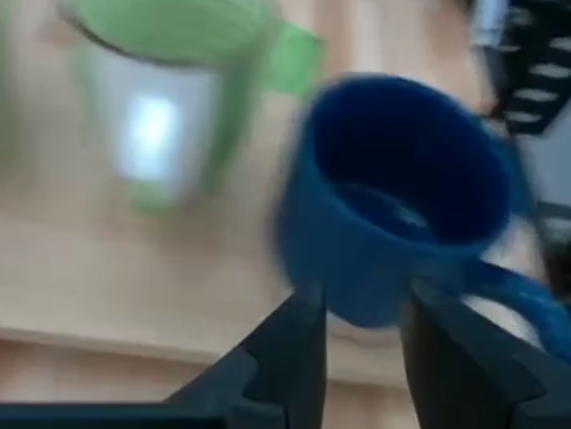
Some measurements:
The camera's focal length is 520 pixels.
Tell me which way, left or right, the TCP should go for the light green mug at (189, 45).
left
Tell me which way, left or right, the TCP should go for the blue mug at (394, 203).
right
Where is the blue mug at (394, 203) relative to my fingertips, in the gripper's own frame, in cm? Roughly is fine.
right: 4, down: 4, forward: 19
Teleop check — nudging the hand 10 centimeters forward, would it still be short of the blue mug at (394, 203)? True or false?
True
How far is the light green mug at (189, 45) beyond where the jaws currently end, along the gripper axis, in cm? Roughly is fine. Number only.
18
